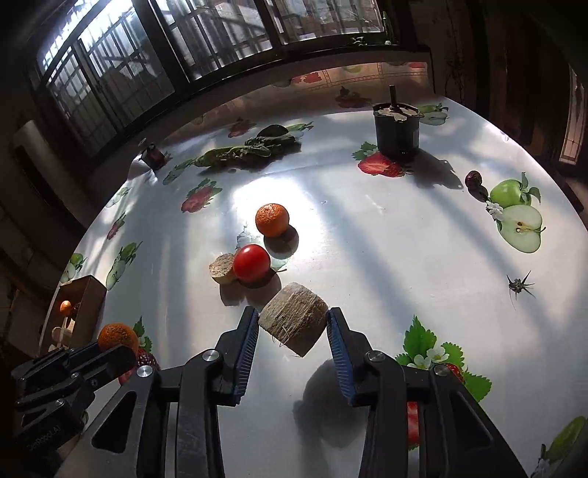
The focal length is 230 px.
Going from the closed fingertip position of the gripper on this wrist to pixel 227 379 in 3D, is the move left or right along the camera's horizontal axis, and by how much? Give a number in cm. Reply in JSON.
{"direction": "left", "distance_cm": 2.3}

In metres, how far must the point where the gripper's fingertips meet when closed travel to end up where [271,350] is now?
0.04

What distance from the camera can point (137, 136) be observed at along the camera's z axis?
3.574 ft

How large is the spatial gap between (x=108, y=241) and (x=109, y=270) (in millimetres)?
121

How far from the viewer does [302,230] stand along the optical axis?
8.36 inches

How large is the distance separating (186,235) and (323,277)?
0.19 m

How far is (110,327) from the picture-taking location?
0.12 metres

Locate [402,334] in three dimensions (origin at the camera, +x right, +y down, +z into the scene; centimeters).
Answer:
(7.4, 5.3, 13.0)

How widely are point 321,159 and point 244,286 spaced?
195mm

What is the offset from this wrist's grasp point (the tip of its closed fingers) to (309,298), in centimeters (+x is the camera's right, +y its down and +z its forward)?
(0.8, -1.5, -2.2)

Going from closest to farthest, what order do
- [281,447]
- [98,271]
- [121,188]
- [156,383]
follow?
[156,383]
[281,447]
[98,271]
[121,188]

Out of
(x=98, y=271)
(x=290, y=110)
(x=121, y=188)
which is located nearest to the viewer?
(x=98, y=271)

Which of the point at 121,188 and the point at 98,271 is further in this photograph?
the point at 121,188

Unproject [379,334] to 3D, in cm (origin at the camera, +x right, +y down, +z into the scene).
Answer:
(5.9, 5.3, 13.6)

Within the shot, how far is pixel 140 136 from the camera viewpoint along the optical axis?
1.09 m

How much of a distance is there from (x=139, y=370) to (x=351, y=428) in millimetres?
120

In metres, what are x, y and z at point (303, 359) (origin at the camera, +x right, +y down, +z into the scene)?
(0.008, 0.072, 0.142)

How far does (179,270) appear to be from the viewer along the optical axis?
232 millimetres

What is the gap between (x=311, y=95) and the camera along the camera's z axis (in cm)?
41.7

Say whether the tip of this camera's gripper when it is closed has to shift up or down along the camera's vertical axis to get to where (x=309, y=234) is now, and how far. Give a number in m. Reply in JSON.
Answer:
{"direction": "up", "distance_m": 0.055}

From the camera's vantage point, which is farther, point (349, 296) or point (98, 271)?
point (98, 271)

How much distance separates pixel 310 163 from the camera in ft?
0.93

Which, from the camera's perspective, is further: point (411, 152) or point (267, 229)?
point (411, 152)

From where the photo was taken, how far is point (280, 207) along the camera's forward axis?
207 mm

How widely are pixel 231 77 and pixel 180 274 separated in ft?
3.73

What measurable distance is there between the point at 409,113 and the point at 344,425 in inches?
12.33

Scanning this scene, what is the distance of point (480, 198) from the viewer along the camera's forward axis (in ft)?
0.55
